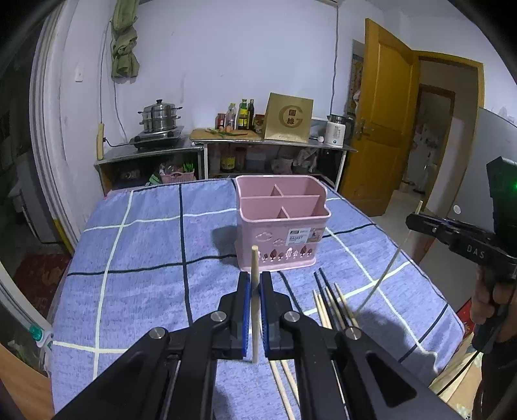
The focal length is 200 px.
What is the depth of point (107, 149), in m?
1.04
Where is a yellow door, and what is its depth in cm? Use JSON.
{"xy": [378, 129], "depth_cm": 132.9}
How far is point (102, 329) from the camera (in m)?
0.20
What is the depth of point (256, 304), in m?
0.12
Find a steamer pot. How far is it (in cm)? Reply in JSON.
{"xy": [159, 116], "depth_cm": 102.1}
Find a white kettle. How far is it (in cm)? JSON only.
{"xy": [336, 129], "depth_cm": 120.4}
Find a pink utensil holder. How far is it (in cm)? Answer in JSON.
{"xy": [275, 226], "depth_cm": 29.4}
